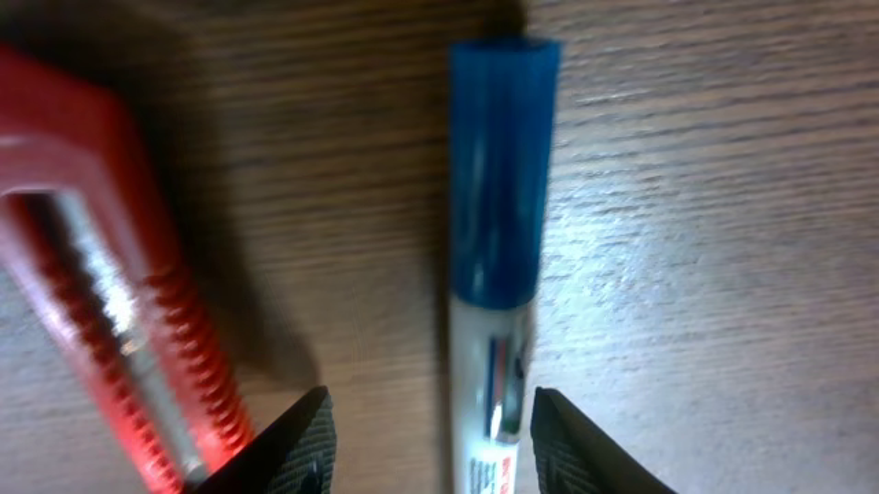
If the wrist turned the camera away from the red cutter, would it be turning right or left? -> right
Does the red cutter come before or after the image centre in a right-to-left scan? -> after
